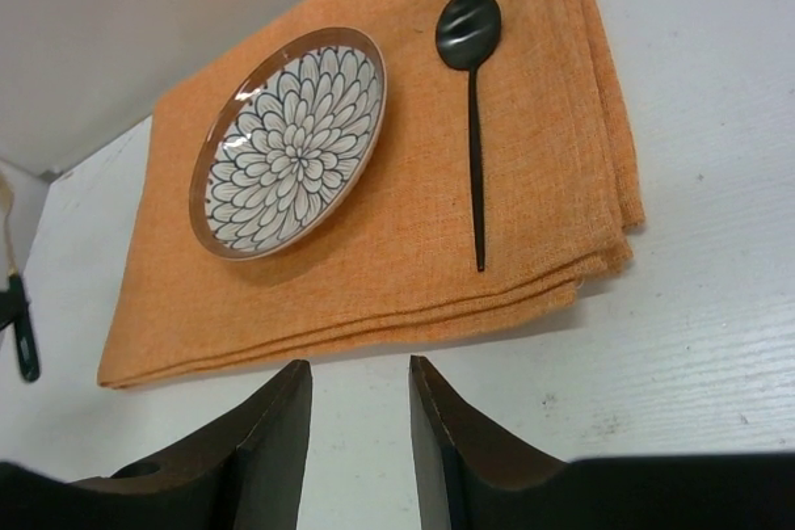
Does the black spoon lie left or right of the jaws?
Right.

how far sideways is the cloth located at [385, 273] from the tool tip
Close to 0.4 inches to the right.

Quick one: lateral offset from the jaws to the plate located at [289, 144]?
My estimate is 2.7 inches to the left.

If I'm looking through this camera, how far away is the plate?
Close to 17.2 inches.

